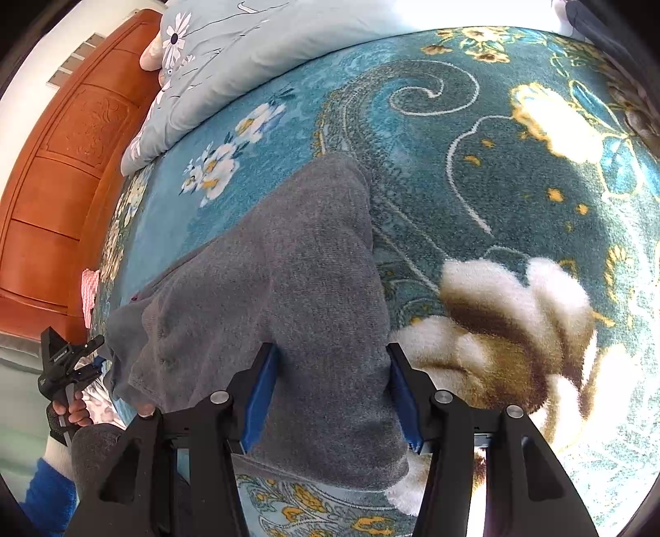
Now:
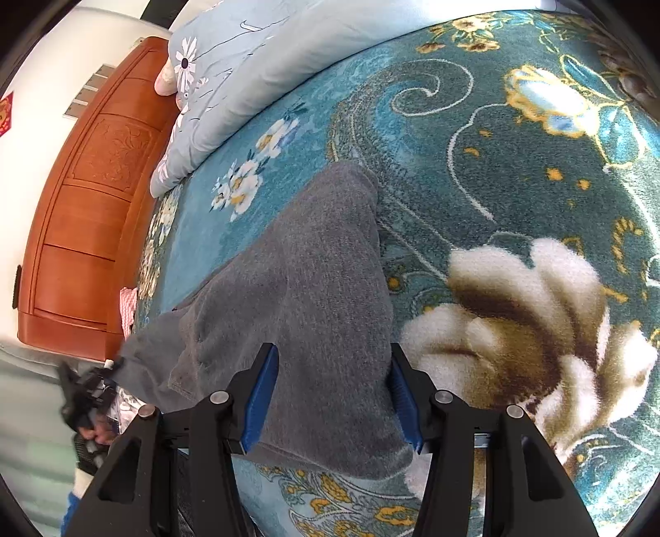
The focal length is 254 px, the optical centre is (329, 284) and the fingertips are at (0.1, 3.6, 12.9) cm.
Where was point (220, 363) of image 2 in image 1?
[183, 362]
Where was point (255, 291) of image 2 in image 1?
[226, 287]
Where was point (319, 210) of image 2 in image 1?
[312, 205]
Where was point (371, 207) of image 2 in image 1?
[368, 207]
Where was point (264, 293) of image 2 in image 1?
[236, 290]
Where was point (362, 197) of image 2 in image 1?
[360, 195]
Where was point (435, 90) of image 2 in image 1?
[438, 92]
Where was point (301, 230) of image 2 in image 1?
[288, 225]
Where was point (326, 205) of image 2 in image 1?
[320, 200]
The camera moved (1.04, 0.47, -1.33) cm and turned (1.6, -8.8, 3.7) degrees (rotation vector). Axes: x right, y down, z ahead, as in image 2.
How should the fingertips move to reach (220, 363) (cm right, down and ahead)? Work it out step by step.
Match in image 1: (183, 362)
Lens distortion: too large to triangulate
Estimated depth ≈ 17.0 cm
Right of the camera ≈ -8.1 cm
Down from the camera ≈ 5.9 cm
From the fingertips = (right, down, depth) - fingertips = (-8.1, 5.9, 17.0) - (0.1, 3.6, 12.9) = (-8.2, 2.3, 4.1) cm
Would closing now pinch that exact spot? no
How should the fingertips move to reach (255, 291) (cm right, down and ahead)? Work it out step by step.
Match in image 1: (226, 287)
Lens distortion: too large to triangulate
Estimated depth ≈ 15.9 cm
Right of the camera ≈ -4.8 cm
Down from the camera ≈ 0.4 cm
From the fingertips = (right, down, depth) - fingertips = (-4.8, 0.4, 15.9) - (0.1, 3.6, 12.9) = (-4.9, -3.2, 3.0) cm
Would closing now pinch that exact spot? no
